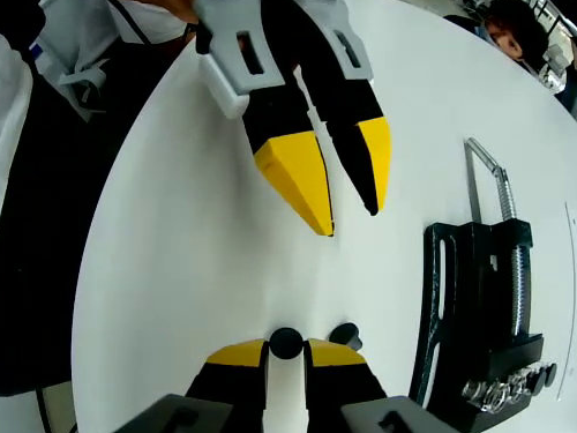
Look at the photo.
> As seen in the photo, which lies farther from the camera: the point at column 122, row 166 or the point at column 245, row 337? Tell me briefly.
Looks like the point at column 122, row 166.
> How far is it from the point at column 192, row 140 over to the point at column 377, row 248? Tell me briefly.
Close to 15.9 centimetres.
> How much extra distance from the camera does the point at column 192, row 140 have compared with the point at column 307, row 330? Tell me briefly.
It's 4.3 centimetres deeper.
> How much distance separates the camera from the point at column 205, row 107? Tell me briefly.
The depth is 18.9 centimetres.
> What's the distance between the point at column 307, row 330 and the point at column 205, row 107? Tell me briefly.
It comes to 19.0 centimetres.
